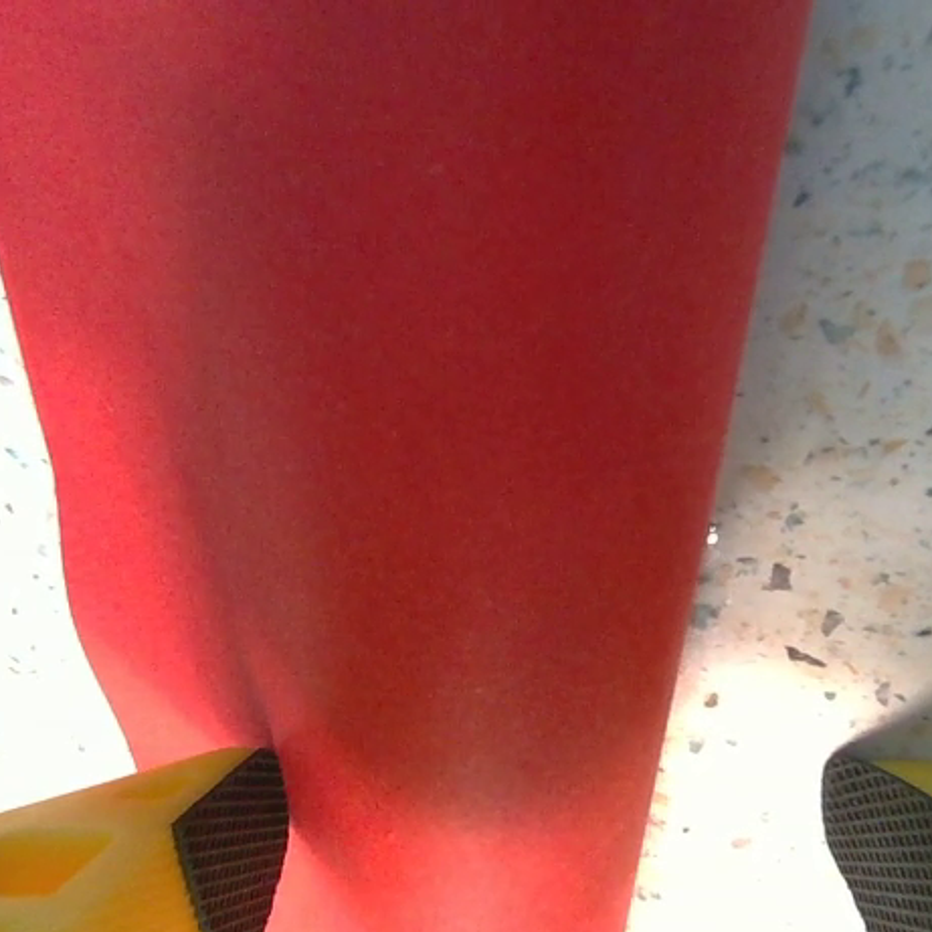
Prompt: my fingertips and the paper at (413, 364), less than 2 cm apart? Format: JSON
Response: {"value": false}

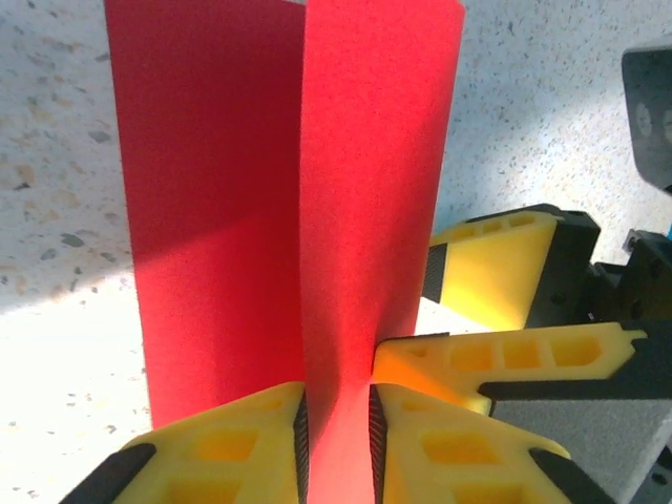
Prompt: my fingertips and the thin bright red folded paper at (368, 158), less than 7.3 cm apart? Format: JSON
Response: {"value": true}

